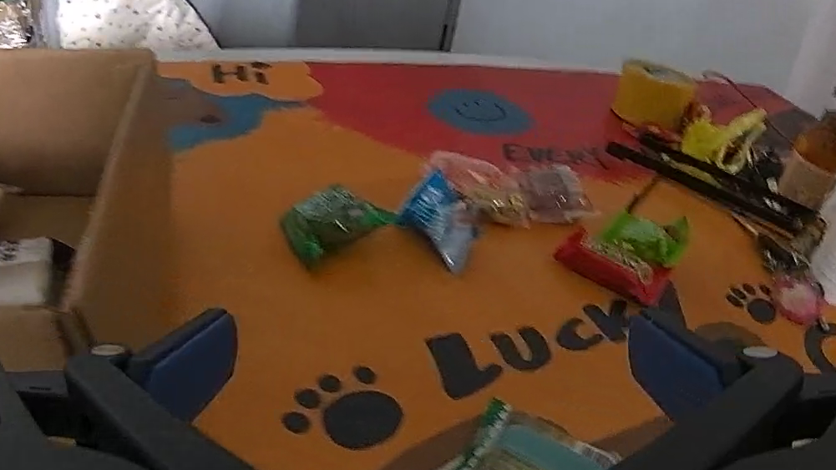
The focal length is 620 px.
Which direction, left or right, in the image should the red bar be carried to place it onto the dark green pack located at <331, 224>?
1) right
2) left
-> 2
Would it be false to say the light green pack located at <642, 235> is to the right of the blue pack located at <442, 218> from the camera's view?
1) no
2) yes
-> 1
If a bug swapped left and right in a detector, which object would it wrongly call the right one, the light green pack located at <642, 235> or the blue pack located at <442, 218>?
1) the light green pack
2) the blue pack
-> 2
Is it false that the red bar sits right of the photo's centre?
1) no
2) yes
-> 1
